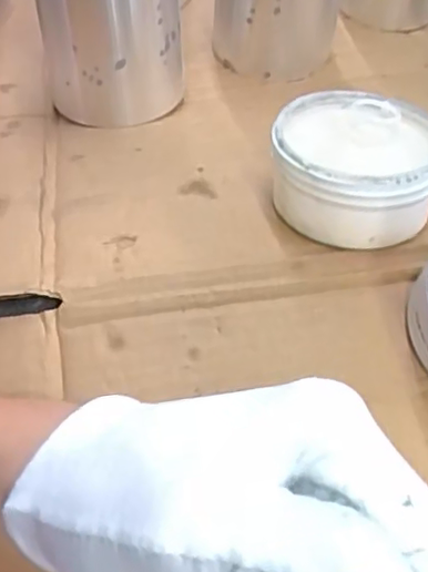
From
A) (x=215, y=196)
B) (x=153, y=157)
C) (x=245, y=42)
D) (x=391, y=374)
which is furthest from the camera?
(x=245, y=42)

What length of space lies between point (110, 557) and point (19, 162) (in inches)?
11.62

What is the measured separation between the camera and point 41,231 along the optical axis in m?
0.336

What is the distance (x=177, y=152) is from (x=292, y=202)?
0.102 meters

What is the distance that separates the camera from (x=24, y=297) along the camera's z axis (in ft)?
0.999

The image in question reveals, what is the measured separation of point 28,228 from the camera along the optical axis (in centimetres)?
33.6

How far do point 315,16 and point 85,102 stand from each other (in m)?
0.170

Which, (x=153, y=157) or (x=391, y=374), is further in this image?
(x=153, y=157)

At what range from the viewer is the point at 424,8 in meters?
0.523

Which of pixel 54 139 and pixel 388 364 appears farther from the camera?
pixel 54 139

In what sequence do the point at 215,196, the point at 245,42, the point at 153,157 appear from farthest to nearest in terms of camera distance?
the point at 245,42 > the point at 153,157 > the point at 215,196

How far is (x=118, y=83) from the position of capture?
0.412m

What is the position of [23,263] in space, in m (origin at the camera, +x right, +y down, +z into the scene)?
(-0.089, -0.011, 0.313)

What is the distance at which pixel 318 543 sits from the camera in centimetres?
12.8

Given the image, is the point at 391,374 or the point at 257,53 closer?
the point at 391,374

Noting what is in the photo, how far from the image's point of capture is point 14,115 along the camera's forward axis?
457 millimetres

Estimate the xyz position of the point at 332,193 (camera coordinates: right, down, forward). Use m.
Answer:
(0.053, -0.042, 0.302)

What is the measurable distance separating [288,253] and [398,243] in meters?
0.054

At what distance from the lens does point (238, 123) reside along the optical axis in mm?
438

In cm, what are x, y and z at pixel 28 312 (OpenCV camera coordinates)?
(-8.5, 1.1, 30.7)

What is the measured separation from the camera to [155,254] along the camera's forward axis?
1.055ft

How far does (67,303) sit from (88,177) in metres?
0.101

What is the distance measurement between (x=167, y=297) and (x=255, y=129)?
0.552 ft
